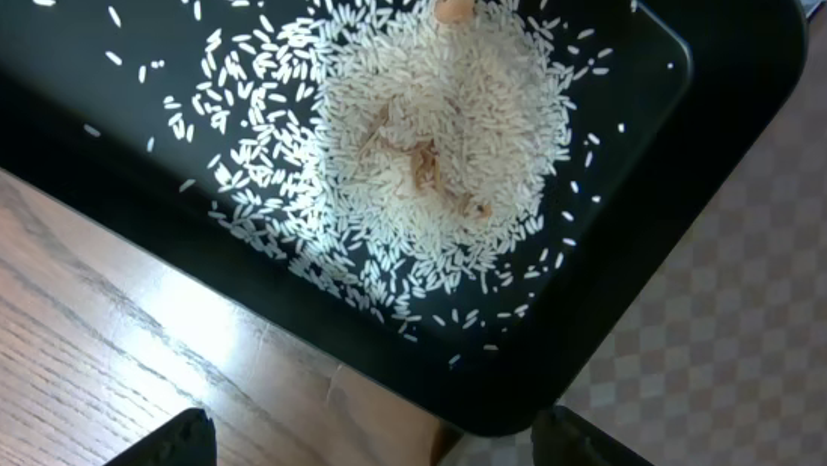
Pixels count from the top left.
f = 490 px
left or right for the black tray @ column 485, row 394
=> right
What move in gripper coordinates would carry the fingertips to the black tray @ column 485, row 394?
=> 2.0 in right, 2.8 in down, 3.7 in forward
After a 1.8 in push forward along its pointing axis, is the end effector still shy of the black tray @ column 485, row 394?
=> yes
